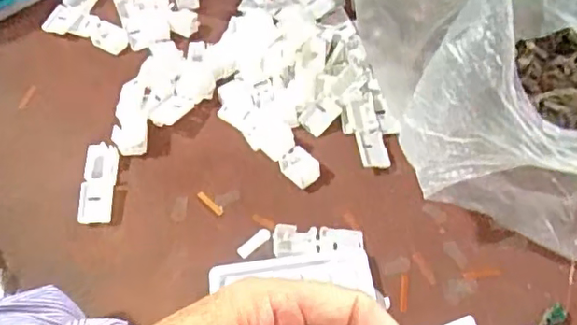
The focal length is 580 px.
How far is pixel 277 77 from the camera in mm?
417

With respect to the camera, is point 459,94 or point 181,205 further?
point 181,205

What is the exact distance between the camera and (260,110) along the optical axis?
402 mm

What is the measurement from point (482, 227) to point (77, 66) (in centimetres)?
31.6

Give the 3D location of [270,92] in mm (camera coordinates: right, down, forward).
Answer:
(-13, -50, 414)

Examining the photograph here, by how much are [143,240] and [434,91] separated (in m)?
0.198

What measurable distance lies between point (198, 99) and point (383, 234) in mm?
162

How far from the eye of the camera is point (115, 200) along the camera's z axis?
0.375 metres

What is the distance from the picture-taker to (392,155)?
39.6 centimetres

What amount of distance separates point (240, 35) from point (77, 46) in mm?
131

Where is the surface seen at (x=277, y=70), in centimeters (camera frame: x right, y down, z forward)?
(-0.8, -6.7, 41.7)

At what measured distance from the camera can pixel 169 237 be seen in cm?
36.1

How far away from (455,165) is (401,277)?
0.285 feet

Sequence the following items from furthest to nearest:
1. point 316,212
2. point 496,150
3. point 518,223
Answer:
1. point 316,212
2. point 518,223
3. point 496,150

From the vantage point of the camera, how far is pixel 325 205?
372 millimetres

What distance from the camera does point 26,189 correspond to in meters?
0.377

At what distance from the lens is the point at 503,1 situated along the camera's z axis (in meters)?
0.283

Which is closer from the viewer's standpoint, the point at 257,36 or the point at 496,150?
the point at 496,150

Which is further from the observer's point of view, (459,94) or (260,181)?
(260,181)

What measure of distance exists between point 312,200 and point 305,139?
52mm

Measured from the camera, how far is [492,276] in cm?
35.3

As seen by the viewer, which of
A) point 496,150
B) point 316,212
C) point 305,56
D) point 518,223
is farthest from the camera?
point 305,56

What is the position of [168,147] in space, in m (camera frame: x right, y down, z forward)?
(-0.083, -0.011, 0.396)
